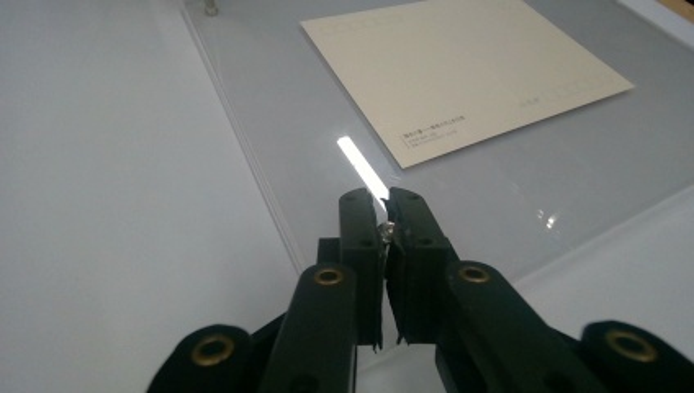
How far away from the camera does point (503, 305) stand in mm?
62

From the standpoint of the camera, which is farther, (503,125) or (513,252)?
(503,125)

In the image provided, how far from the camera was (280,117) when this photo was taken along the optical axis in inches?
7.49

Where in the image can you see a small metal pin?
(388,226)

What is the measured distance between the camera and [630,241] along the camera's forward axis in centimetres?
17.3

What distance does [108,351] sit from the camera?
0.120 meters

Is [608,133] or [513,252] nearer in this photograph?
[513,252]

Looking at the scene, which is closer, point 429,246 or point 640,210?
point 429,246

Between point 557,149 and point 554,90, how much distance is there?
0.053 metres

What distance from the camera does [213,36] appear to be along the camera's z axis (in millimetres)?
217

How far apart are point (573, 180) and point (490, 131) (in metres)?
0.051

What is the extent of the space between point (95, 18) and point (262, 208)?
0.559ft

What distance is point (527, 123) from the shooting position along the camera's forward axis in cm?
21.1

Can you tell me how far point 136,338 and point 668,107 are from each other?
33.2 cm

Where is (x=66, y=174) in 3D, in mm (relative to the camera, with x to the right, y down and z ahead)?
(-122, -10, 154)

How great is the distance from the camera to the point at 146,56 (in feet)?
0.658

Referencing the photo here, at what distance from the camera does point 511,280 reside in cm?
15.4

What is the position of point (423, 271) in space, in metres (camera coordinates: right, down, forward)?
(0.017, 0.016, 0.079)
